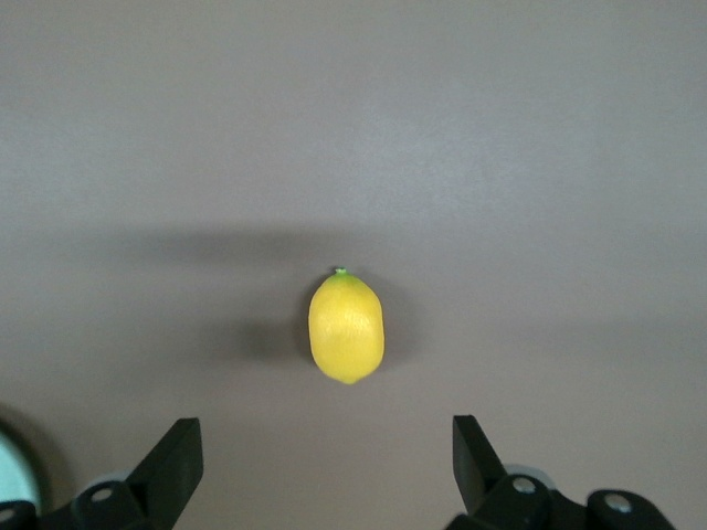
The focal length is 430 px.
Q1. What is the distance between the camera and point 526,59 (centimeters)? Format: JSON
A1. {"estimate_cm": 33.4}

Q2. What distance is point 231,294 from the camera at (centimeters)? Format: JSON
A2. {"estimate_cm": 36.6}

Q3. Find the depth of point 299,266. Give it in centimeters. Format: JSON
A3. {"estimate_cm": 36.2}

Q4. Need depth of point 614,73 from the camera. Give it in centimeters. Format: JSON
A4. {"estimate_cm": 33.5}

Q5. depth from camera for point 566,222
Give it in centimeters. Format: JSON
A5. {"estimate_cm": 35.5}

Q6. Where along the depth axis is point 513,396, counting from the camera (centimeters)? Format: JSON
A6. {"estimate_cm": 38.0}

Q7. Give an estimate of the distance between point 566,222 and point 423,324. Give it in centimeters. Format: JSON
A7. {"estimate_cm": 14.6}

